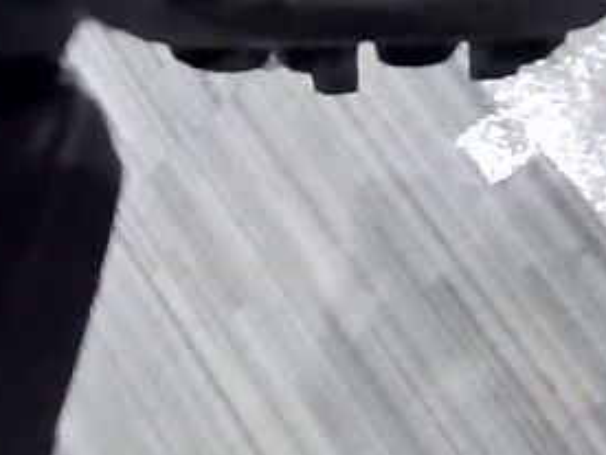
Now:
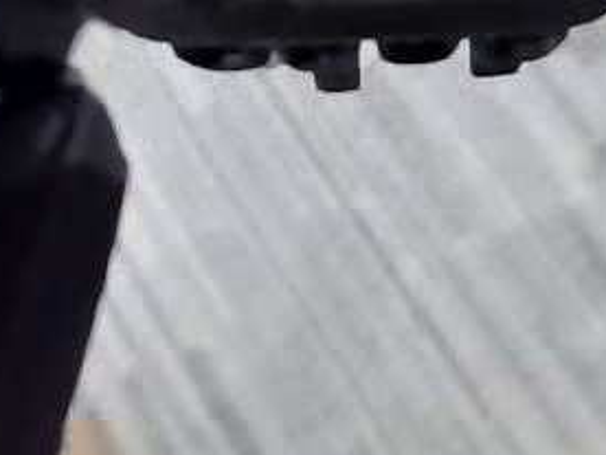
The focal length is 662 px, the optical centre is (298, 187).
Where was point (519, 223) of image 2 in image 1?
[270, 299]
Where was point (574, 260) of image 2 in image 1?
[311, 330]
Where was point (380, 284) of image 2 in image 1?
[173, 349]
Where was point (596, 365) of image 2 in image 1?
[332, 418]
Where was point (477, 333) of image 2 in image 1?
[246, 390]
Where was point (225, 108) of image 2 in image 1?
hidden
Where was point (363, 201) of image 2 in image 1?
[156, 278]
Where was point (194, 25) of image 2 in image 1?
on the gripper
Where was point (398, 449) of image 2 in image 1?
out of view
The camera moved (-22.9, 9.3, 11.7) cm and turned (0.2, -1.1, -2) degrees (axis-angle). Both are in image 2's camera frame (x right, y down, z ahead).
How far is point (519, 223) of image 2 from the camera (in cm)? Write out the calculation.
Same point in image 1: (270, 299)
Lens distortion: small
With the camera's turn undone = (270, 299) rotated by (-0.2, 1.1, 2) degrees = (279, 300)
Shift in x = 279 - 519 = -240 px
Pixels from centre = 279 - 298 = -19 px
Depth = (focal length * move right - pixels from centre * move ahead) / shift = (662 * (-22.9) - (-19) * 11.7) / (-240) = (-15159.8 - (-222.3)) / (-240) = -14937.5 / (-240) = 62.2 cm
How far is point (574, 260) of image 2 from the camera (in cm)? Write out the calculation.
Same point in image 1: (311, 330)
Lens distortion: small
With the camera's turn undone = (311, 330) rotated by (-0.2, 1.1, 2) degrees = (319, 333)
Shift in x = 319 - 574 = -255 px
Pixels from centre = 319 - 298 = 21 px
Depth = (focal length * move right - pixels from centre * move ahead) / shift = (662 * (-22.9) - 21 * 11.7) / (-255) = (-15159.8 - 245.7) / (-255) = -15405.5 / (-255) = 60.4 cm
